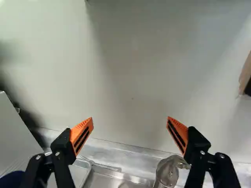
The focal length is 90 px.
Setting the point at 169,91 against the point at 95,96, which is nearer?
the point at 169,91

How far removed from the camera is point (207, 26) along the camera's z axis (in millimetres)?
165

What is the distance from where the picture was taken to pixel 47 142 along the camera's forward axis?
1.396 feet

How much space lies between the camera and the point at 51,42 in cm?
24.1

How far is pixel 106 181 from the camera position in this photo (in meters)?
0.337

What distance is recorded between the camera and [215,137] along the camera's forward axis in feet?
0.874

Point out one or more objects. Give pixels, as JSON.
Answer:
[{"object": "cup", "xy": [13, 180]}]

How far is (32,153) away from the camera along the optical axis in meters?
0.350

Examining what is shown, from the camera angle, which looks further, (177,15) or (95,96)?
(95,96)

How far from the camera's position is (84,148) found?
38.8 centimetres

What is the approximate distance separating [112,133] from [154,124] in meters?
0.164

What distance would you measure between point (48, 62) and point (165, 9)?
12.69 inches

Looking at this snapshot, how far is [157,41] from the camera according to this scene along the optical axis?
192mm

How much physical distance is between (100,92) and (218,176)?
10.80 inches

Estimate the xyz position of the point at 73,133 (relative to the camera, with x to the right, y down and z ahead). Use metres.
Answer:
(-0.079, 0.051, 0.133)

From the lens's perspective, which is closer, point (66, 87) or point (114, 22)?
point (114, 22)

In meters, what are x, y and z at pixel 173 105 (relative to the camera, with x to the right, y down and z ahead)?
(0.118, 0.023, 0.250)

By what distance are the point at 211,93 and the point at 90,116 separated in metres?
0.359
